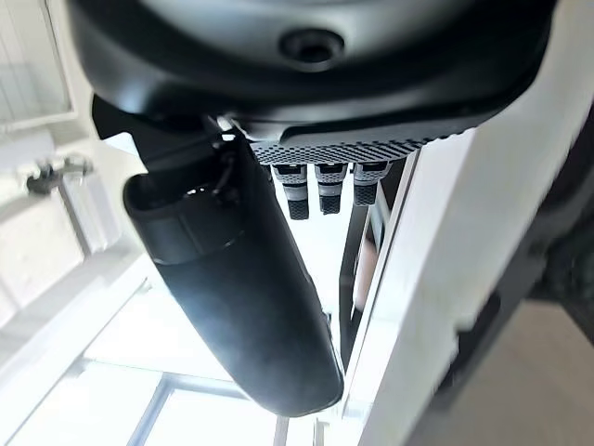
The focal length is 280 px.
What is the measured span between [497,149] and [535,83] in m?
0.034

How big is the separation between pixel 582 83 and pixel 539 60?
0.140 metres

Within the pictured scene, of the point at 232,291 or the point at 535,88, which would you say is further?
the point at 535,88

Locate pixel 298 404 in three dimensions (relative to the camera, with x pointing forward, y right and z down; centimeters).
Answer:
(8.5, 0.0, 5.2)

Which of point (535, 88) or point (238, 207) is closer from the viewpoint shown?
point (238, 207)

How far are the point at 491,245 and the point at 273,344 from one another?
18.1cm

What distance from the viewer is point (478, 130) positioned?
155 mm

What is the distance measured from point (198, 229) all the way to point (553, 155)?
0.198 metres

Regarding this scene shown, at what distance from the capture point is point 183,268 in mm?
63

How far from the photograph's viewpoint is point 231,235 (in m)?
0.061

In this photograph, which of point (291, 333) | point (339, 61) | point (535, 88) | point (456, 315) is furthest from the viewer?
point (456, 315)

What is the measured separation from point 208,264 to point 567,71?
0.189m

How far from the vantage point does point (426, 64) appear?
1.89 inches

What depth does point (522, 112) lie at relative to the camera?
0.480 ft

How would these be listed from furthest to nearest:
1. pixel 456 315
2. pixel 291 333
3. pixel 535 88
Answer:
pixel 456 315
pixel 535 88
pixel 291 333

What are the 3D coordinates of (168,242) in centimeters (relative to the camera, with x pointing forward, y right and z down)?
(6.0, -2.8, 0.2)

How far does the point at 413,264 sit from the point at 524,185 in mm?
84

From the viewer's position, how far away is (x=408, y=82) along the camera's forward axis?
1.95 inches

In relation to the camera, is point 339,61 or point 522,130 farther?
point 522,130

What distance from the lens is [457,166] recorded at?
6.58 inches

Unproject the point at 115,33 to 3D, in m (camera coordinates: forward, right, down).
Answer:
(0.043, -0.028, -0.030)

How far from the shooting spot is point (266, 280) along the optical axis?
6.7cm

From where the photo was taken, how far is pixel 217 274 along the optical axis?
64 mm
